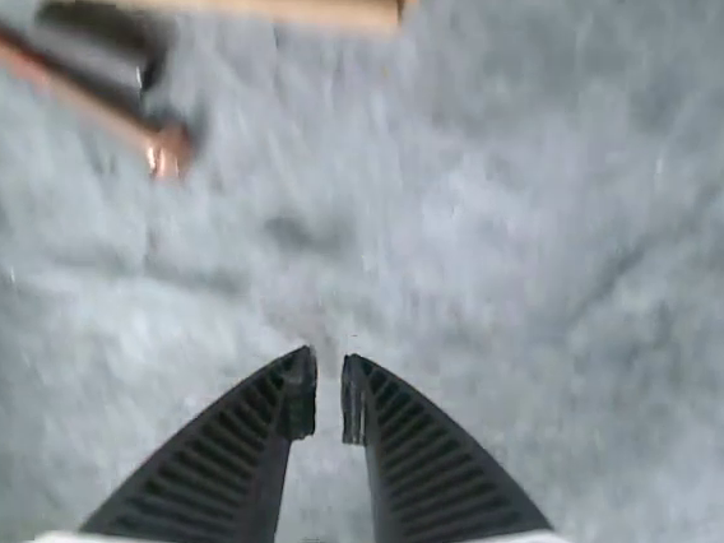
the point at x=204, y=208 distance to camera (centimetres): 20.7
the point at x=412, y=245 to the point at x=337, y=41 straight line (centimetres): 7.4
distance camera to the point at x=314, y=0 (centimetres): 14.1
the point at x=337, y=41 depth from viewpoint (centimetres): 18.2
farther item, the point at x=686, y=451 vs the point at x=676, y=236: point at x=686, y=451
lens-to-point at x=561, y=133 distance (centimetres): 19.1
